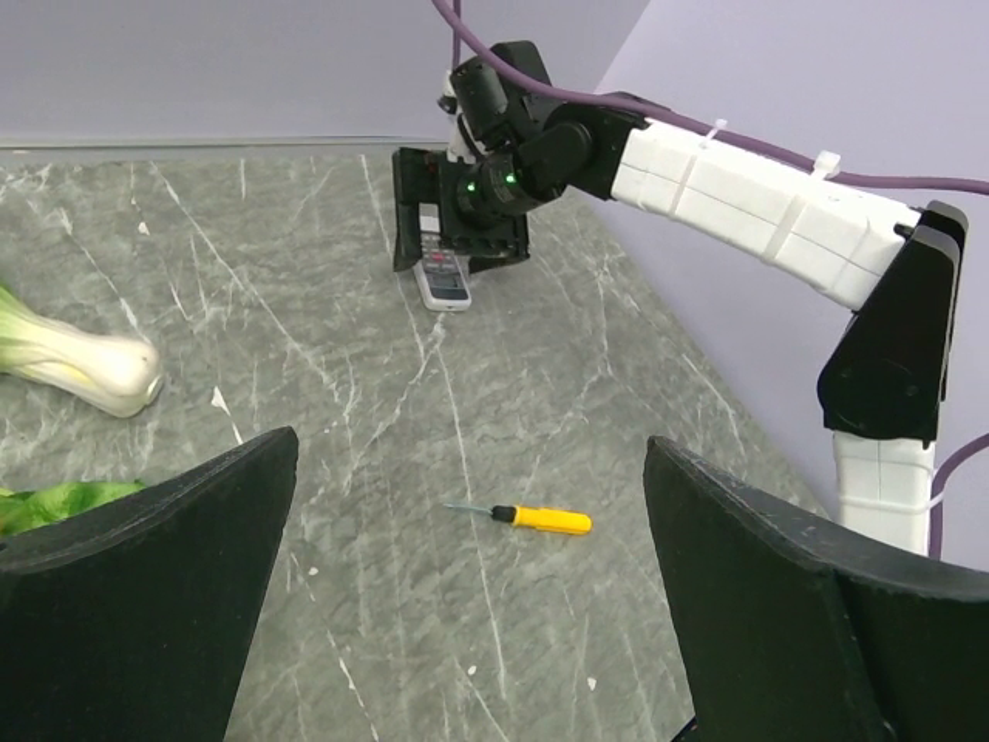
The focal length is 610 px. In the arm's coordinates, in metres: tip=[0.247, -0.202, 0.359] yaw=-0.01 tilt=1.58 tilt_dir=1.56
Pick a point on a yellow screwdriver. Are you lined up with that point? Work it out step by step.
Yellow screwdriver: at (533, 518)
Spot straight below the gripper: (260, 708)
Offset right in the image ≈ 0.194 m
Offset up in the image ≈ 0.167 m
Image right, in the arm's axes = (cos(yaw), sin(yaw)) = (cos(-0.01), sin(-0.01)) = (1.000, -0.010)
Image up, in the arm's axes = (-sin(yaw), cos(yaw)) = (0.010, 1.000)
Move = offset right × image right + offset up × image up = 0.194 × (1.000, -0.010) + 0.167 × (0.010, 1.000) = (0.196, 0.165) m
Target = tip + move = (0.247, -0.202) + (0.196, 0.165) = (0.443, -0.037) m
Distance to move = √(0.196² + 0.165²) = 0.256 m
Lined up (within 0.02 m)? 0.256 ≥ 0.02, so no
